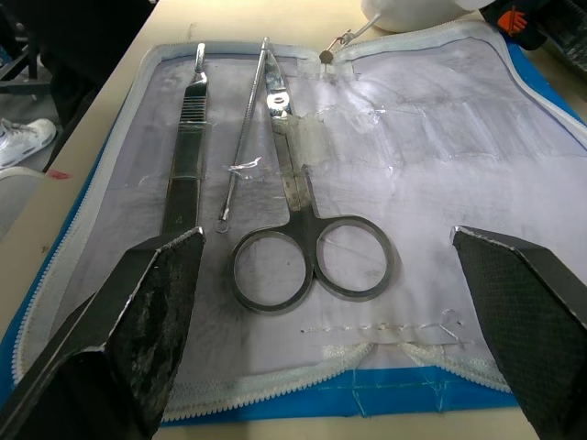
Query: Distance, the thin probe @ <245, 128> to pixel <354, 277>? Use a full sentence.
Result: The distance from the thin probe @ <245, 128> to pixel <354, 277> is 7.0 cm.
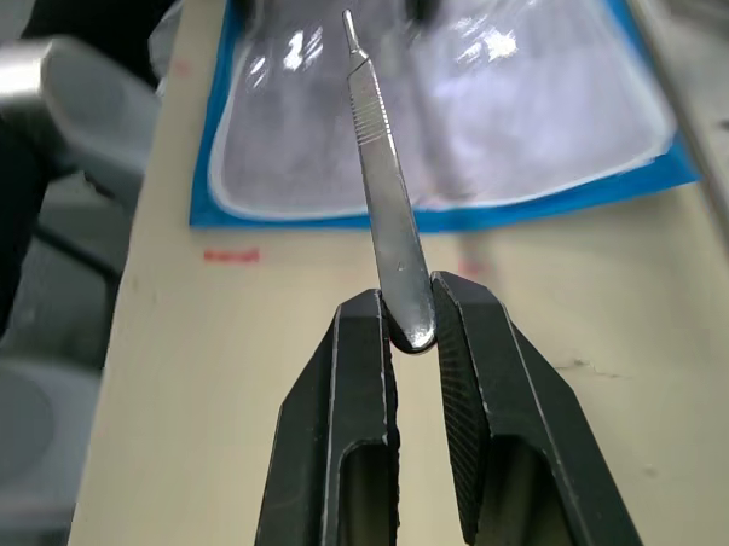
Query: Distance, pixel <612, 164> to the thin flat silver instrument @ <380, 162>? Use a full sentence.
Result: The distance from pixel <612, 164> to the thin flat silver instrument @ <380, 162> is 11.7 cm.
